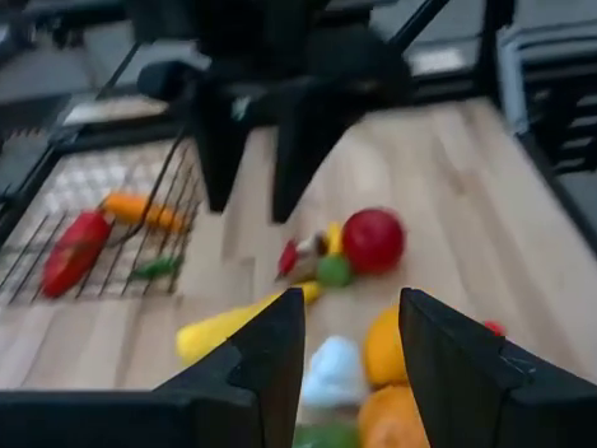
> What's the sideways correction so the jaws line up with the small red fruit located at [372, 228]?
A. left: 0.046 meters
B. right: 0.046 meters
B
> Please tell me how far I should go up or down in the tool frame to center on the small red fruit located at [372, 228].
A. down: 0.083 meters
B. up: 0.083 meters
A
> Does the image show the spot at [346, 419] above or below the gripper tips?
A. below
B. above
A
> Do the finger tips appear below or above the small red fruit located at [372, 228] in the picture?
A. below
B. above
A
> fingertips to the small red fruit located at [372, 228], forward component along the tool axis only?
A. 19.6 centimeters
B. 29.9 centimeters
B
